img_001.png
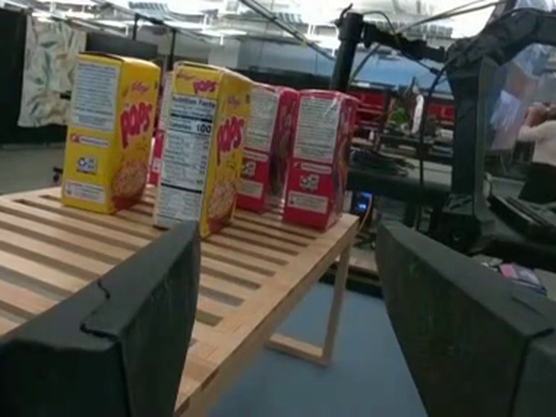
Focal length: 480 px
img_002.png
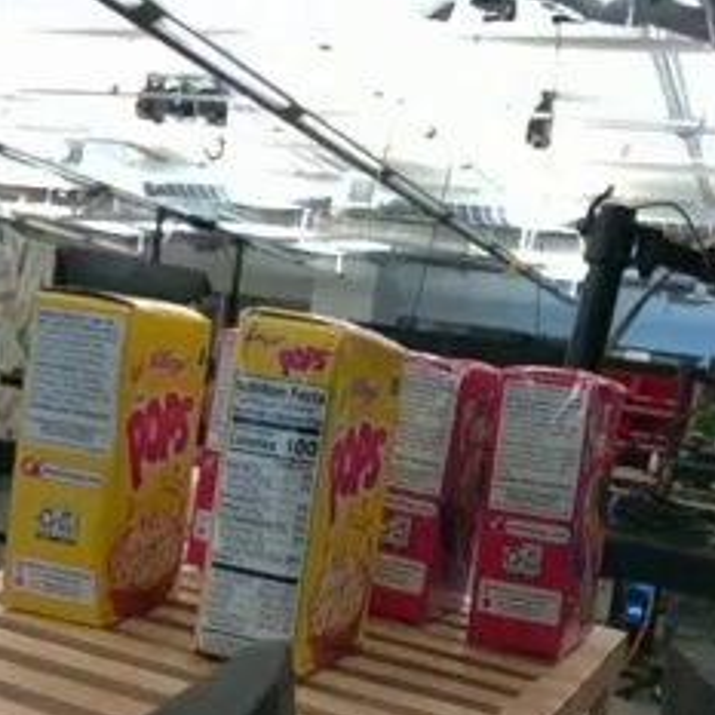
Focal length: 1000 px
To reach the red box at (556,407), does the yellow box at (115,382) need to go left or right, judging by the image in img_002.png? Right.
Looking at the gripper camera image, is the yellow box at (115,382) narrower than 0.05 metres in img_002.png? No.
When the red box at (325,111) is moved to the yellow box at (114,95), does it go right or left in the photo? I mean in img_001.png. Left.
